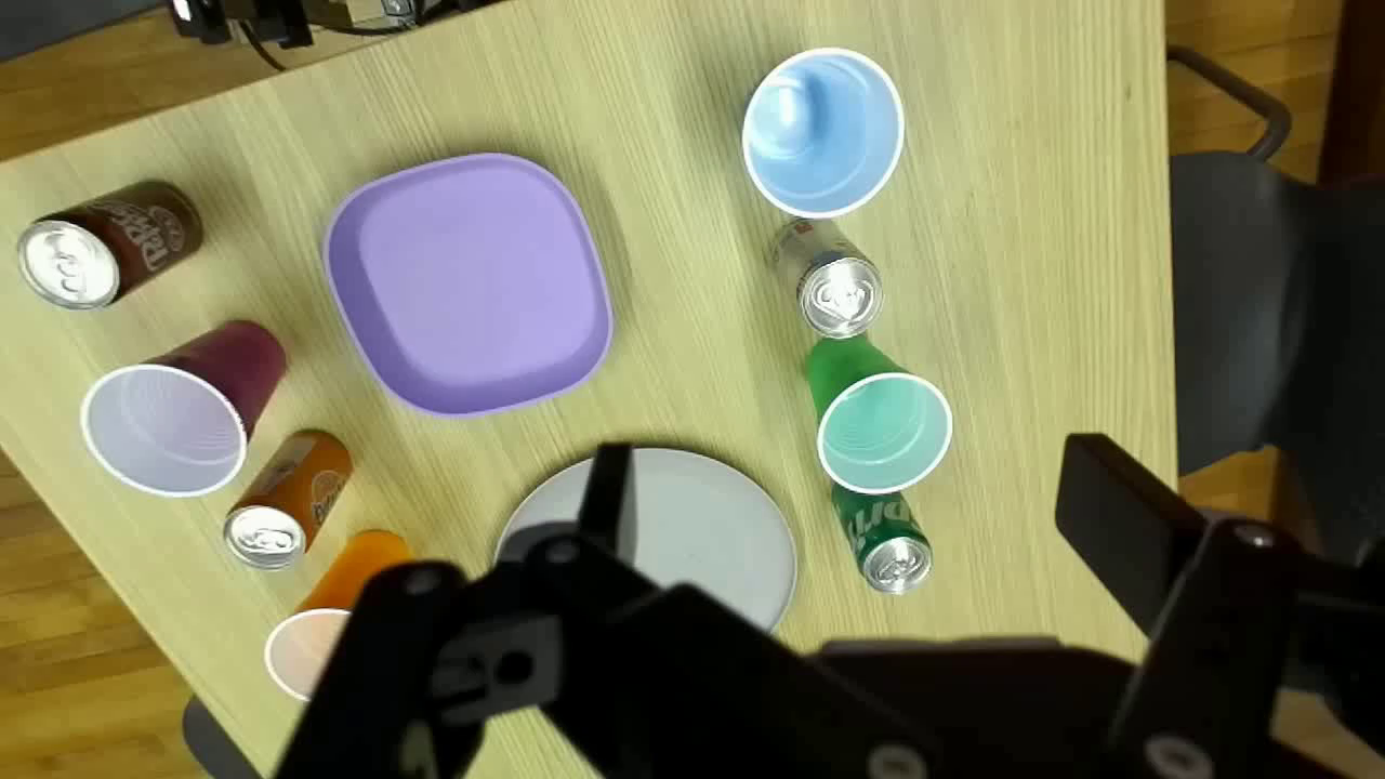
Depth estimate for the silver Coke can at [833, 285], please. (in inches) 19.6 inches
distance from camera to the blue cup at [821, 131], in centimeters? 55.7 centimeters
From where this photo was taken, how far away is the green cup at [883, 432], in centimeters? 59.5 centimeters
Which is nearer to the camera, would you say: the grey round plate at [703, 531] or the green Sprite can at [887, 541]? the green Sprite can
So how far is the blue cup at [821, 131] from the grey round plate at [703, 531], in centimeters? 34.6 centimeters
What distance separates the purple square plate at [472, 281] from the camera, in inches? 22.9 inches
